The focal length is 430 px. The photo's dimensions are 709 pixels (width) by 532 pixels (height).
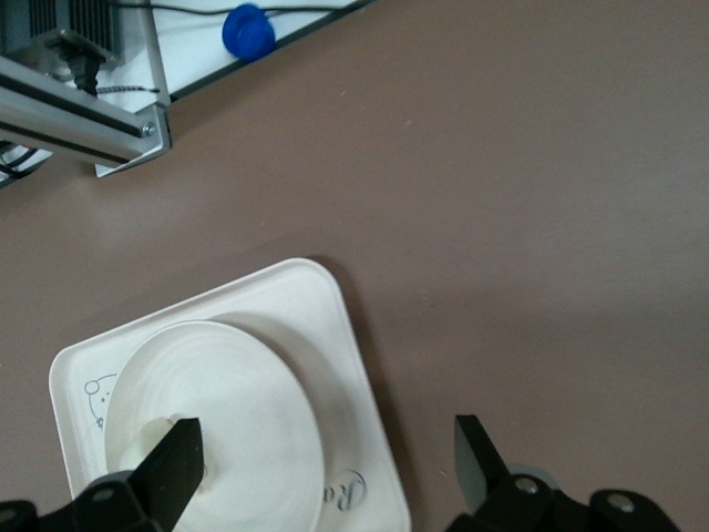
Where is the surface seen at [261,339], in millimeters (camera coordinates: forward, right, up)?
(328, -73, -55)

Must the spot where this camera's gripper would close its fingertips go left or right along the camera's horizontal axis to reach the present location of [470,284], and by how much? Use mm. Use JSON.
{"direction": "right", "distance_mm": 85}

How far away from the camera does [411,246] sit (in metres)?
0.294

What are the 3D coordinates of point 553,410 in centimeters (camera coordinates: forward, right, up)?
(26.1, 12.0, -8.8)

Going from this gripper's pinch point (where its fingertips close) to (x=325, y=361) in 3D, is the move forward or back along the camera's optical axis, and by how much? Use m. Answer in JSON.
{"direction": "forward", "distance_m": 0.146}

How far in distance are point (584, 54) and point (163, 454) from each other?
30.2 centimetres

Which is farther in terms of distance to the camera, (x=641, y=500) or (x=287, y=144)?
(x=287, y=144)

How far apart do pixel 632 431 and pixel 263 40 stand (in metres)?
0.366

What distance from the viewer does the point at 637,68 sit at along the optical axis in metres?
0.251

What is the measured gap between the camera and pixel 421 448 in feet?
0.944

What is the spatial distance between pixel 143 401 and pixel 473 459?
0.332 meters

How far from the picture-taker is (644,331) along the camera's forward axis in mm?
245

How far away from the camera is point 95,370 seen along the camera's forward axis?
389 millimetres

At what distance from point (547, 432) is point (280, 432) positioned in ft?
0.607

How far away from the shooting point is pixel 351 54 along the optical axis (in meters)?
0.314

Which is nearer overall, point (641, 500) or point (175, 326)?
point (641, 500)

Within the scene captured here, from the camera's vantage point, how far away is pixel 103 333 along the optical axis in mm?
376

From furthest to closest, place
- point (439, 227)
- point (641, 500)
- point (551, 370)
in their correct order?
point (439, 227) > point (551, 370) > point (641, 500)

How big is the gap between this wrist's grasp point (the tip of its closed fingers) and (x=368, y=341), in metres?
0.141

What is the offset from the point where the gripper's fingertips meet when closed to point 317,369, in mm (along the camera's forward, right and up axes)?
(148, -18, -14)

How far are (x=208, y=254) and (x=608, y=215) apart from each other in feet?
0.950

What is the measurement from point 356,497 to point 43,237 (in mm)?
382

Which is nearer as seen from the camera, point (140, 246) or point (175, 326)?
point (175, 326)

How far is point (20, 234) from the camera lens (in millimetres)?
430

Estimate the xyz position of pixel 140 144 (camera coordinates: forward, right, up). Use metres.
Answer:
(0.363, -0.185, 0.105)

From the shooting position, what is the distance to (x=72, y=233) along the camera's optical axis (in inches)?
15.96

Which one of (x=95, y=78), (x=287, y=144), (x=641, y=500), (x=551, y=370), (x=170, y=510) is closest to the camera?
(x=641, y=500)
